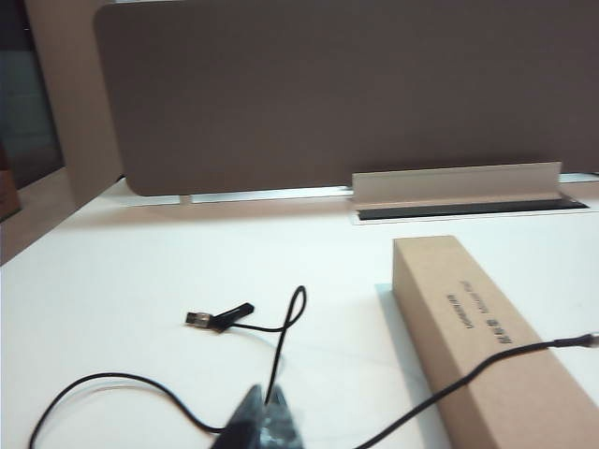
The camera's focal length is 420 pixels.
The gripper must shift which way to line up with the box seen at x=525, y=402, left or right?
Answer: right
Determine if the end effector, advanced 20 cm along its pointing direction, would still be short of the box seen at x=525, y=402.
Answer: No.
